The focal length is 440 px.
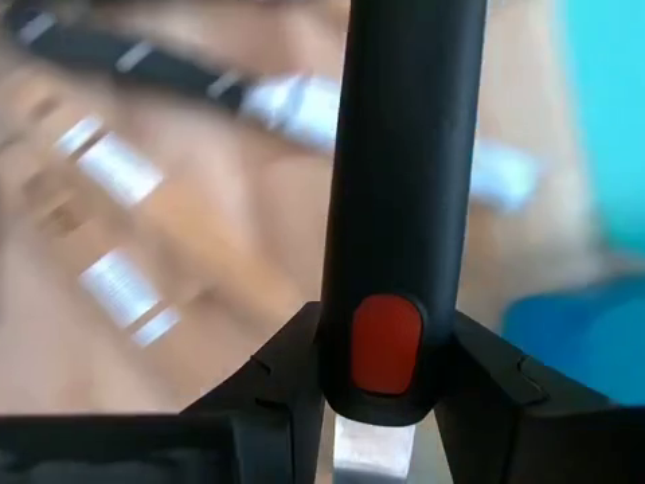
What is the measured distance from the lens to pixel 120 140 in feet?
0.634

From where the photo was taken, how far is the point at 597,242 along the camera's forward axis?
24.2cm

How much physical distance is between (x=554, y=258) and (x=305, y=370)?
215mm

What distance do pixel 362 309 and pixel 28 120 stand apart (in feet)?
0.600

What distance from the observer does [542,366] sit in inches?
2.72

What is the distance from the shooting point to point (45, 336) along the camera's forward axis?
0.635ft

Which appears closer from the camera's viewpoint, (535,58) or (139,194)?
(139,194)

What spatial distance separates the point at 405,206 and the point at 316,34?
165 millimetres

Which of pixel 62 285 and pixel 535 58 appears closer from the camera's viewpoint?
pixel 62 285

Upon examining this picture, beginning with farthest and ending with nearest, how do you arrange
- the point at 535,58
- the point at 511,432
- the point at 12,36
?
the point at 535,58, the point at 12,36, the point at 511,432

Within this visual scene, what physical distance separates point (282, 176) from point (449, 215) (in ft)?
0.469

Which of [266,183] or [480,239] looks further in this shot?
[480,239]

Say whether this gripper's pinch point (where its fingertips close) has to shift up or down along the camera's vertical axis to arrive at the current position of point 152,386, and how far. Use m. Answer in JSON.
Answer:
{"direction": "down", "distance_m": 0.047}

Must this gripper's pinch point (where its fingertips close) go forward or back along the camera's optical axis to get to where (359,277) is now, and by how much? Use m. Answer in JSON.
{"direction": "back", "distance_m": 0.034}

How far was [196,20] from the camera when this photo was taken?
197mm

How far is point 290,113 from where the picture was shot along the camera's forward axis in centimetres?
20.3

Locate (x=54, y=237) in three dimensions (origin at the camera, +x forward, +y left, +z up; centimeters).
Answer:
(19.0, 11.5, 0.2)

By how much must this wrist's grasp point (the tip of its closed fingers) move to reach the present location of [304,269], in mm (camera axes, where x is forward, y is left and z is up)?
(103, 23, 5)

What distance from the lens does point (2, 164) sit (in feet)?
0.608

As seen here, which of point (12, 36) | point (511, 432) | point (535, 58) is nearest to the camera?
point (511, 432)

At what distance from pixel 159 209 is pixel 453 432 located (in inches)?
6.33

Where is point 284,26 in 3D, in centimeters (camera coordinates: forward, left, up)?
(20.5, 1.8, 10.1)

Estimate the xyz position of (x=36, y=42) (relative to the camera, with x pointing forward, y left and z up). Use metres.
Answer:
(0.186, 0.120, 0.084)

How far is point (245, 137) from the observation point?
0.203 m

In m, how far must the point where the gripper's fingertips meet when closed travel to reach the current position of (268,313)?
0.109

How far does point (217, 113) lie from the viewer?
0.657 ft

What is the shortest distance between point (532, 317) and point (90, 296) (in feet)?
0.712
